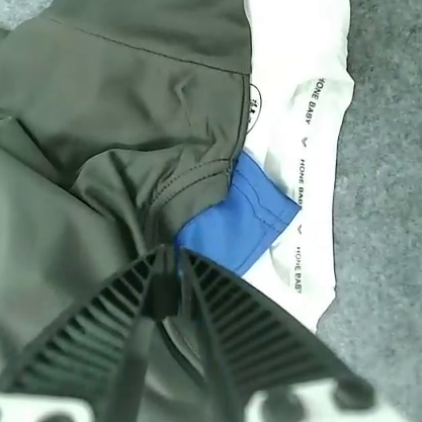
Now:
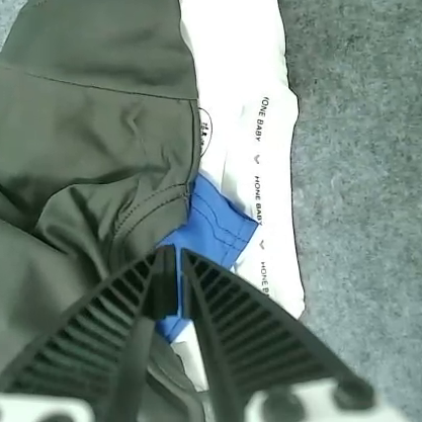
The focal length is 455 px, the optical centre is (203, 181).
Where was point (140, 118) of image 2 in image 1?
[188, 88]
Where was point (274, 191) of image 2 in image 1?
[318, 177]
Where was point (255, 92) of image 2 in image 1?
[311, 72]
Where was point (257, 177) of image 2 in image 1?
[303, 160]
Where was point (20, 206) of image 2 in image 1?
[56, 165]
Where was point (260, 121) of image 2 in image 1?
[312, 104]
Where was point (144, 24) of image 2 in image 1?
out of view
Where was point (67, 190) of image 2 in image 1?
[106, 154]
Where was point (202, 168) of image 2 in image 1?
[247, 146]
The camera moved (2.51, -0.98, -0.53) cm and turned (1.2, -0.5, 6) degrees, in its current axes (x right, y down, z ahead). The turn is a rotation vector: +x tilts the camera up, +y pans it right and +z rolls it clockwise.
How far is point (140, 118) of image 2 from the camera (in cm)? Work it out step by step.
Same point in image 1: (188, 88)
Lens distortion: small
With the camera's turn undone = (188, 88) rotated by (-1.2, 0.5, -6) degrees = (183, 100)
Disparity in x = 183 − 140 = 43 px
Pixels from centre = 183 − 203 = -20 px
Depth = (focal length × move right − pixels from centre × move ahead) / disparity = (455 × 2.51 − (-20) × (-0.53)) / 43 = (1142.05 − 10.6) / 43 = 1131.45 / 43 = 26.3 cm
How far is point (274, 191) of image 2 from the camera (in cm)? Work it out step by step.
Same point in image 1: (318, 177)
Lens distortion: small
With the camera's turn undone = (318, 177) rotated by (-1.2, 0.5, -6) degrees = (322, 174)
Disparity in x = 322 − 274 = 48 px
Pixels from centre = 322 − 203 = 119 px
Depth = (focal length × move right − pixels from centre × move ahead) / disparity = (455 × 2.51 − 119 × (-0.53)) / 48 = (1142.05 − (-63.07)) / 48 = 1205.12 / 48 = 25.1 cm
